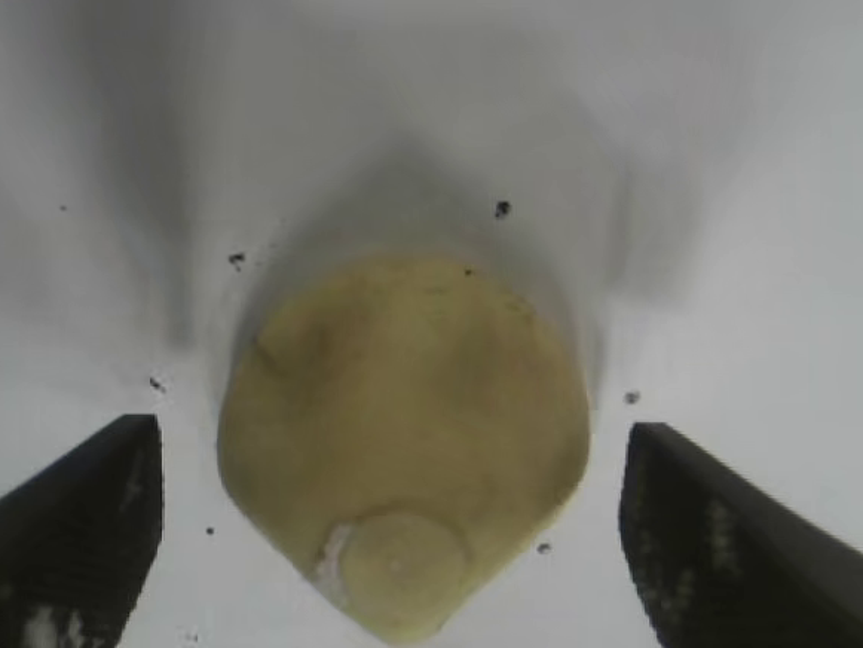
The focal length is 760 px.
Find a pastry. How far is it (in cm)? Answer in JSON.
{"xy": [403, 442], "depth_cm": 10.6}
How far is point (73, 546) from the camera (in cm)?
9.1
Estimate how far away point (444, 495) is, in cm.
10.5
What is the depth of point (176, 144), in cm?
13.2
